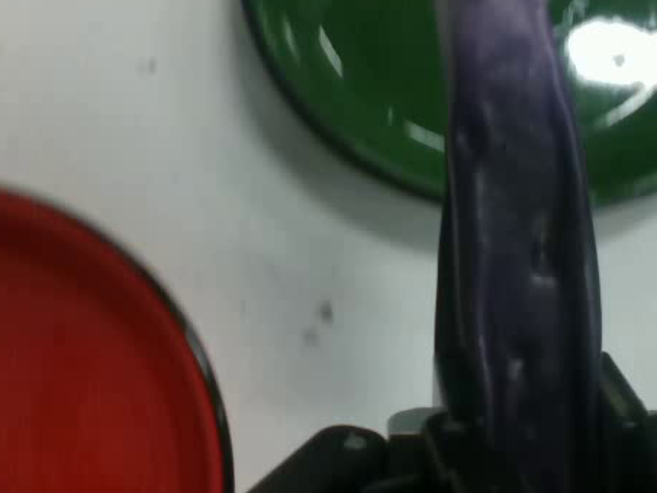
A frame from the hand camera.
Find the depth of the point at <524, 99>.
It's roughly 16.1 cm from the lens.

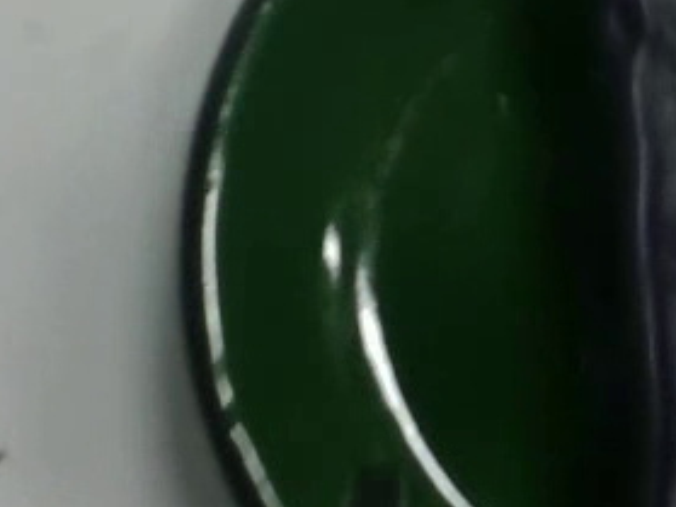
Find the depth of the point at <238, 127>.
It's roughly 29.8 cm from the lens.

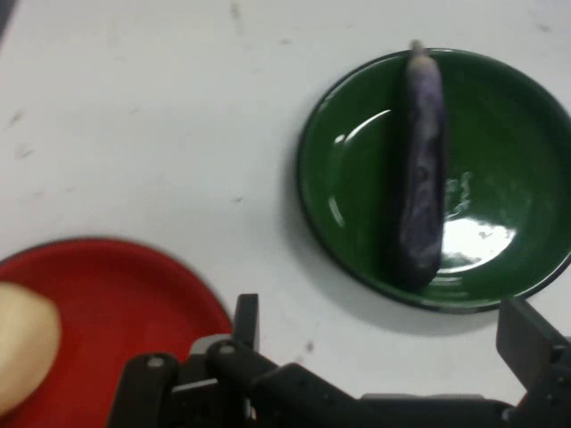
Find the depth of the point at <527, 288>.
It's roughly 38.0 cm from the lens.

